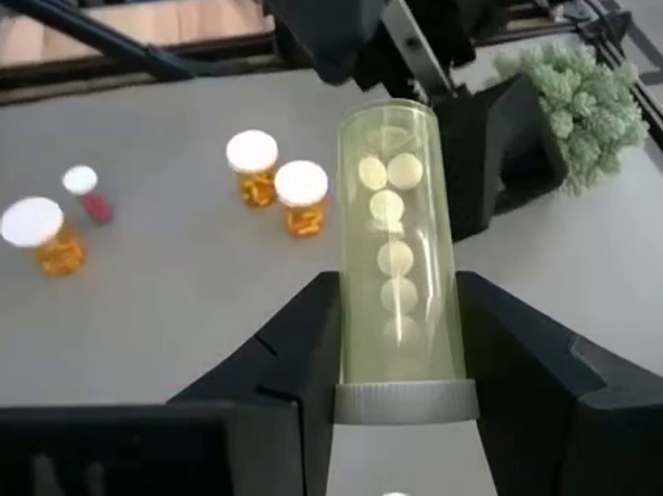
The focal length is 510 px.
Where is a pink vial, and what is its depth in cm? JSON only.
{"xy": [78, 178], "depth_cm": 43.9}
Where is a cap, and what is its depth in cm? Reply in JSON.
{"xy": [30, 223], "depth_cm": 40.7}
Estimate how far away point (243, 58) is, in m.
0.61
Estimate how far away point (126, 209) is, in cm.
49.3
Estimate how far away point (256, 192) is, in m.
0.48
